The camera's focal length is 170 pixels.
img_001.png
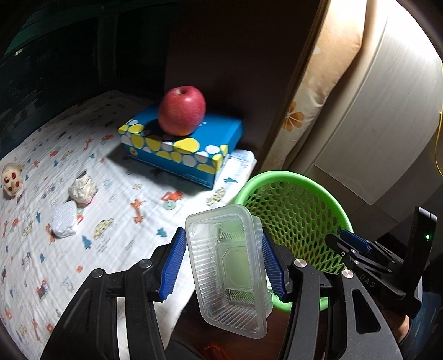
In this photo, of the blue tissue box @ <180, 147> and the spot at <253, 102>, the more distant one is the spot at <253, 102>.
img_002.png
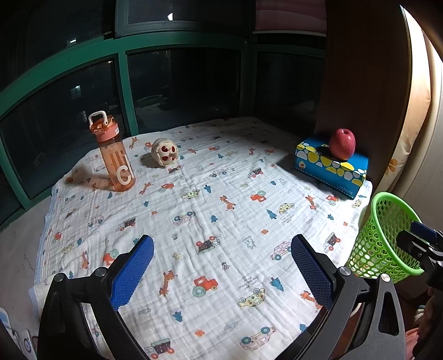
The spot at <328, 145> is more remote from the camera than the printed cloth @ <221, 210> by 71 millimetres.
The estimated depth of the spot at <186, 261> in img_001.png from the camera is 241 millimetres.
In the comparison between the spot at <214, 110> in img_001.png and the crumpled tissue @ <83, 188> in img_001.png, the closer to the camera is the crumpled tissue @ <83, 188> in img_001.png.
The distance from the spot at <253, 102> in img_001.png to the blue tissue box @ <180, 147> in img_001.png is 186 millimetres.
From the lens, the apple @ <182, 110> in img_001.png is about 243 millimetres away.
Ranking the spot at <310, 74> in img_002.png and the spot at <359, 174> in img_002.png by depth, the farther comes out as the spot at <310, 74> in img_002.png.
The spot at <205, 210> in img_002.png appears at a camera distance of 385 millimetres.
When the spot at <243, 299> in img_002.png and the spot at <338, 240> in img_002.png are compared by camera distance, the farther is the spot at <338, 240> in img_002.png.
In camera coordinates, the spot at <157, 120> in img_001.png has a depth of 314 millimetres.
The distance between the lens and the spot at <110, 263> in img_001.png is 215 millimetres.
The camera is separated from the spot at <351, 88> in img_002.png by 352 millimetres.
